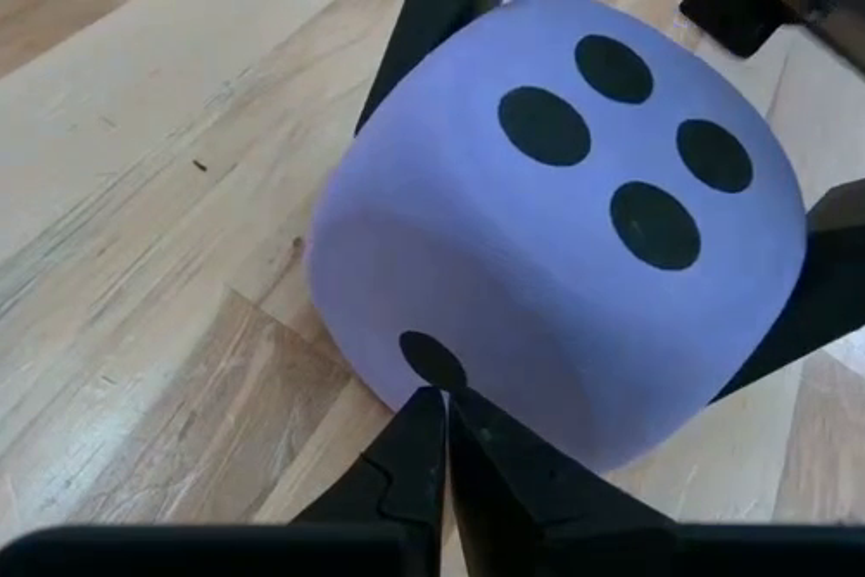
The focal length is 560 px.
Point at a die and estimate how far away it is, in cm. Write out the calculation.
Position in the image: (556, 253)
Edge pixels: (375, 111), (736, 369)
Apparent span = sqrt((736 - 375)**2 + (369 - 111)**2) = 444 px
Actual span ~ 7.5 cm
Distance from the camera = focal length * actual span / apparent span = 560 * 7.5 / 444 = 9.5 cm
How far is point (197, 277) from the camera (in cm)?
15.2
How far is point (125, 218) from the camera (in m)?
0.15
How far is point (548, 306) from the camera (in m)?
0.09
